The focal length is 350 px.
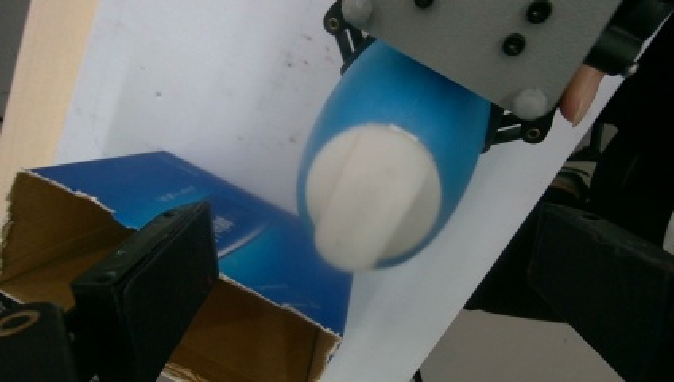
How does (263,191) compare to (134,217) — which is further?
(263,191)

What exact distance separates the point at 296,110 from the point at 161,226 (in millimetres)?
298

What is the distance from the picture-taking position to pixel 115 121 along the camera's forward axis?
1.272 feet

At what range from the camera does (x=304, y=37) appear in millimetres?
347

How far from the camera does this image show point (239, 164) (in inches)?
15.05

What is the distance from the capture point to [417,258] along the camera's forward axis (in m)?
0.39

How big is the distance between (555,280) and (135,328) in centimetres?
9.5

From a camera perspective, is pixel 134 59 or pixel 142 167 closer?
pixel 142 167

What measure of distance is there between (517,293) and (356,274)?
0.22 m

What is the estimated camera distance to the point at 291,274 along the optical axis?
27.0cm

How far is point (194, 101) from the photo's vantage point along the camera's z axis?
1.223 ft

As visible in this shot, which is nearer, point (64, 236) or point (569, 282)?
point (569, 282)

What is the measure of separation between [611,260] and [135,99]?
432 millimetres

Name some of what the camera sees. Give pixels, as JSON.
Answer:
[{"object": "white cap", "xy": [371, 194]}]

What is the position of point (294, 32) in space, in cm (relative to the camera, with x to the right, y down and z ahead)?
(-4.3, -16.0, 34.7)

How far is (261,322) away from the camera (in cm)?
34.2

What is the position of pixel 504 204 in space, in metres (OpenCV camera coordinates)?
(0.176, 0.014, 0.363)

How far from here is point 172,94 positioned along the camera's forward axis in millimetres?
374
